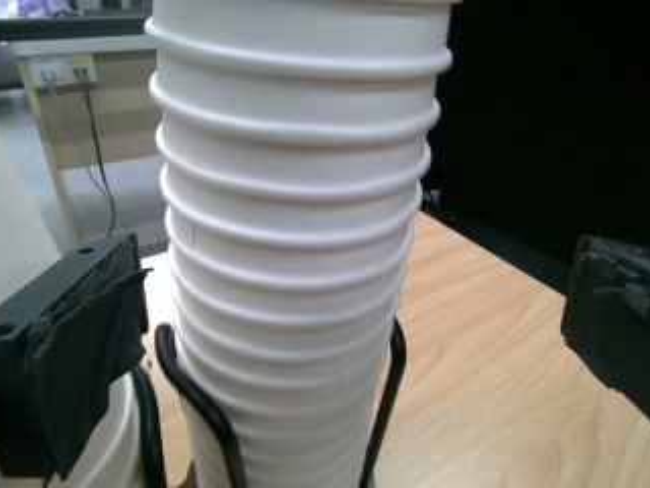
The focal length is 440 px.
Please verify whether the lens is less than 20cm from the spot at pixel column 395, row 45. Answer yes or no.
yes
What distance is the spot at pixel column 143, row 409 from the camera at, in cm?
about 14.3cm
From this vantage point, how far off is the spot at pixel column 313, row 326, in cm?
about 13.3cm
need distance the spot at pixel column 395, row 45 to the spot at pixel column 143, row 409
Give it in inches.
about 5.2in
